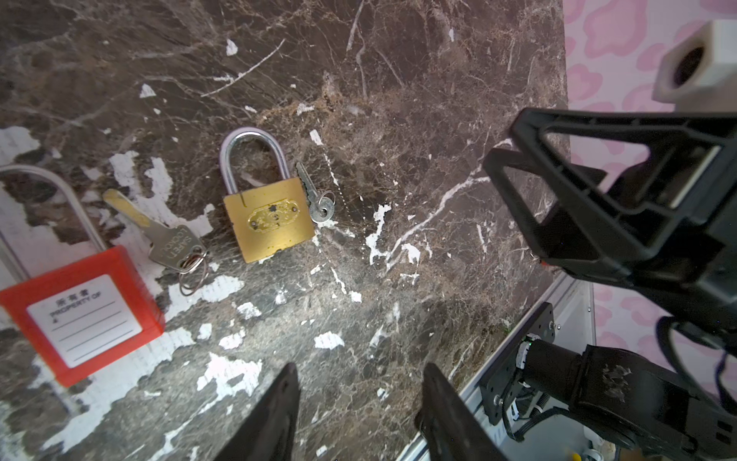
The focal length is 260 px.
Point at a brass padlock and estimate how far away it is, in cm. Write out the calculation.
Location: (270, 210)
Endpoints: (224, 203), (294, 177)
Apparent span = sqrt((294 - 224)**2 + (203 - 177)**2) = 75 px
True span ~ 4.3 cm
Depth = focal length * true span / apparent span = 260 * 4.3 / 75 = 14.9 cm
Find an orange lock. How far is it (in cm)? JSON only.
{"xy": [85, 312], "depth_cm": 11.3}
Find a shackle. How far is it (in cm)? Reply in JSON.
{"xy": [247, 133], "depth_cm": 15.1}
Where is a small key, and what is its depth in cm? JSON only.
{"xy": [177, 245], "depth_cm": 14.4}
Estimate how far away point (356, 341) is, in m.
0.220
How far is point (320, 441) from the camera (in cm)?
20.6
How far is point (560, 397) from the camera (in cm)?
31.6
